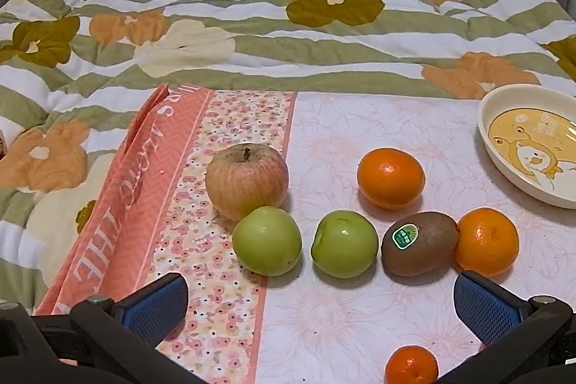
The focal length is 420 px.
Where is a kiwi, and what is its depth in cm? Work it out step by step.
Position in the image: (422, 241)
Endpoints: (382, 258), (457, 228)
Apparent size = sqrt((457 - 382)^2 + (258 - 228)^2) = 81 px
Actual size ≈ 6.4 cm
Distance from the camera = focal length * actual size / apparent size = 420 * 6.4 / 81 = 33.2 cm
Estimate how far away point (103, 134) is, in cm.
77.6
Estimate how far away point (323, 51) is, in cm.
90.8
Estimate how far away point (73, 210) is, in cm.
63.3
